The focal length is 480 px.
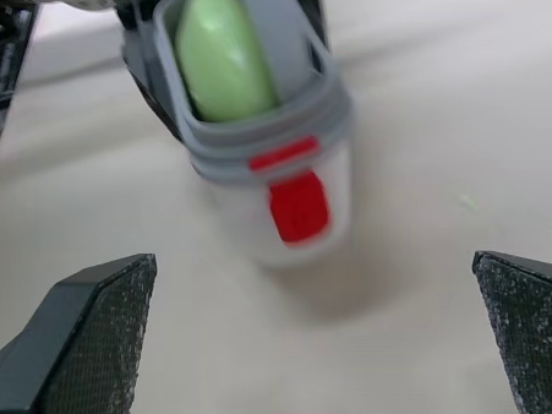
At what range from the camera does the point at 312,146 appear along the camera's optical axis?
4.67 inches

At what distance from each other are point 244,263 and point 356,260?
4.1 cm

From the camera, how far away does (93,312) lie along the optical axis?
2.68 inches

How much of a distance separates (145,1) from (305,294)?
115 mm

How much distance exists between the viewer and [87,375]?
66 millimetres

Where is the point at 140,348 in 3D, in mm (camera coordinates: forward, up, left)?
(93, -28, 27)

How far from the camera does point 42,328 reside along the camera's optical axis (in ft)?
0.213

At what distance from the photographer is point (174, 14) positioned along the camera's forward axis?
151mm

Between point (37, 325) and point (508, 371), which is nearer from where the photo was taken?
point (37, 325)

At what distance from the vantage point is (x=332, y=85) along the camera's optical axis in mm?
120

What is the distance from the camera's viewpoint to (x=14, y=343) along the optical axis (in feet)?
0.206

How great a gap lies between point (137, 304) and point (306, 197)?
0.180ft

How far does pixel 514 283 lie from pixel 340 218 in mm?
66

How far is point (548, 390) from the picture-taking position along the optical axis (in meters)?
0.076

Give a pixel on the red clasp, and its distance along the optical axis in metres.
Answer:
(300, 207), 0.129 metres

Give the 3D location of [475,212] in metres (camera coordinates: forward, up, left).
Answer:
(0.171, -0.002, -0.072)

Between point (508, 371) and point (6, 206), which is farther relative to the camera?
point (6, 206)

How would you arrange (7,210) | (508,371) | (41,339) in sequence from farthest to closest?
(7,210) → (508,371) → (41,339)
